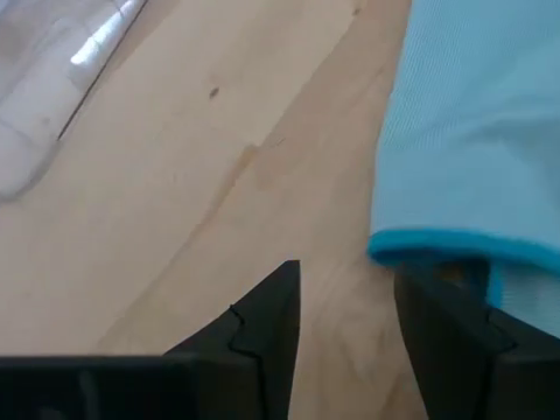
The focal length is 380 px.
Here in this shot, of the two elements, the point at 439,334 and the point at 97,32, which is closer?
the point at 439,334

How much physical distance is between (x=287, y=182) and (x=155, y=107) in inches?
3.17

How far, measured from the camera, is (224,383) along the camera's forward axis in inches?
1.72

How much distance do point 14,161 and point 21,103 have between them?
0.036 m

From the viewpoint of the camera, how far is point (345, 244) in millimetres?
150

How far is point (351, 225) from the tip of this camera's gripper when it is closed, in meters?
0.048

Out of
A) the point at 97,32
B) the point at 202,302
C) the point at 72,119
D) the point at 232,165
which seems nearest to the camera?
the point at 202,302

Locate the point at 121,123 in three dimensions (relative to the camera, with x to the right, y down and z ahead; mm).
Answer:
(-77, -43, 193)

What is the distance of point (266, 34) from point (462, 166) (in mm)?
124

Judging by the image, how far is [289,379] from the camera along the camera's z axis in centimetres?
8.6

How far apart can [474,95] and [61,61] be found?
21.3 centimetres

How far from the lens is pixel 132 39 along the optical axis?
215mm

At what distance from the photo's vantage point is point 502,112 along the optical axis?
147 mm

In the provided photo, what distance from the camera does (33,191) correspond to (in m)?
0.186

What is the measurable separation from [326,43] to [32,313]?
18.1 centimetres

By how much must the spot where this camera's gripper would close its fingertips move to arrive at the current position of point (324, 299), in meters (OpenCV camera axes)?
(-0.003, 0.014, 0.036)

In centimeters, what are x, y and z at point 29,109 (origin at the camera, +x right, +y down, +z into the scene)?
(-12.8, -5.2, 20.5)

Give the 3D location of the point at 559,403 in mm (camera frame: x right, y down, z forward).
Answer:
(34, 23, 42)

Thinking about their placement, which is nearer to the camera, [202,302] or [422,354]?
[422,354]

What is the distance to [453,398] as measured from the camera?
0.068m

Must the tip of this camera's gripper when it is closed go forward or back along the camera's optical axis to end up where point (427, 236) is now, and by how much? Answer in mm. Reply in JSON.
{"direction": "forward", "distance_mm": 22}

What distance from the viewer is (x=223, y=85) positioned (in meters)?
0.192

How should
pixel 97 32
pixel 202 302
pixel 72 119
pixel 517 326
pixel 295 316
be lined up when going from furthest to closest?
pixel 97 32, pixel 72 119, pixel 202 302, pixel 295 316, pixel 517 326

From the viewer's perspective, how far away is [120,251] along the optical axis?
166 millimetres

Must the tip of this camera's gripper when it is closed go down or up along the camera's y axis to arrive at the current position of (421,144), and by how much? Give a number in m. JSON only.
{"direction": "up", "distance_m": 0.048}

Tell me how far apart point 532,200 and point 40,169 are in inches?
8.49

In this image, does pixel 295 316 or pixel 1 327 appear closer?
pixel 295 316
